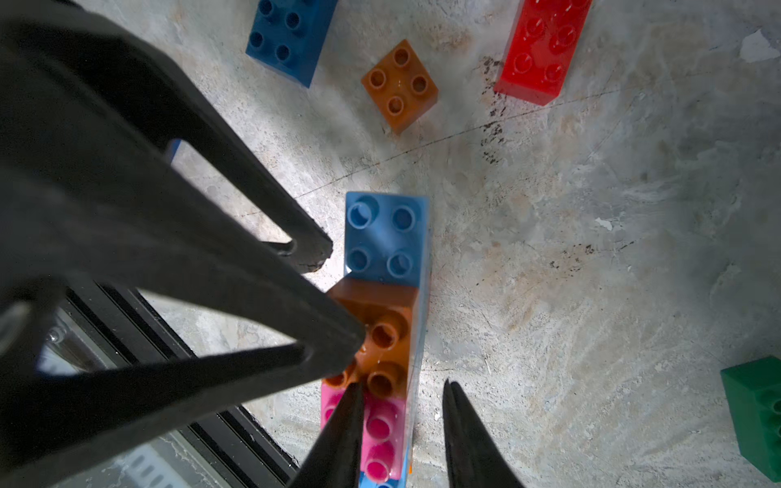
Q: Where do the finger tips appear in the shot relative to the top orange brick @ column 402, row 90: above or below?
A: below
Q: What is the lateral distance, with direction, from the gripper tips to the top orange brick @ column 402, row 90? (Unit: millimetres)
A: right by 3 mm
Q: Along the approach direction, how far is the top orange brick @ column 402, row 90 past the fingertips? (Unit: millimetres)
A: 106 mm
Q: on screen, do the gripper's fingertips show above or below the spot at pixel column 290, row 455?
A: above
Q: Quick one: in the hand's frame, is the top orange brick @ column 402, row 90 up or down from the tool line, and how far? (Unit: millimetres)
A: up by 90 mm
